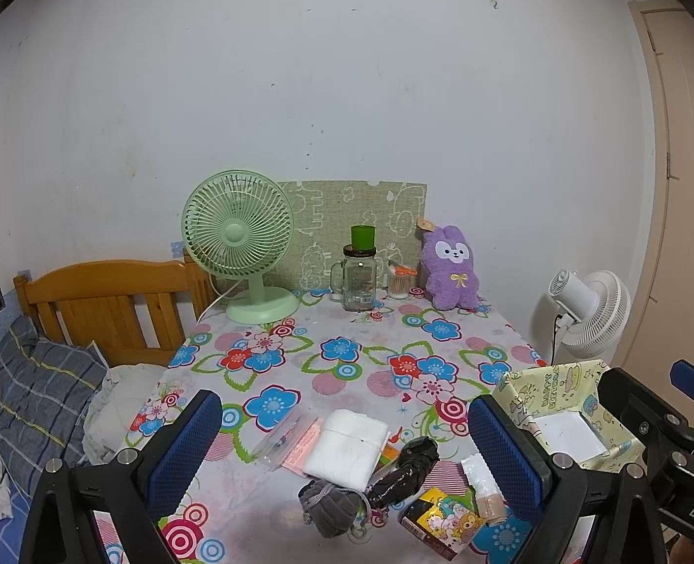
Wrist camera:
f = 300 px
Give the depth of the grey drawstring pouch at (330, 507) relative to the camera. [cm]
22.9 cm
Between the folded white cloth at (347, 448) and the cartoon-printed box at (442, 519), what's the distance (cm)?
12.8 cm
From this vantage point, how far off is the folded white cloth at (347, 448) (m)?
0.285 m
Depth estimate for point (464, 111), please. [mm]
675 mm
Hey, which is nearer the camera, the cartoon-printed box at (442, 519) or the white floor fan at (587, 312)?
The cartoon-printed box
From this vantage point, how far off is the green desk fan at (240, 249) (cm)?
53.4 cm
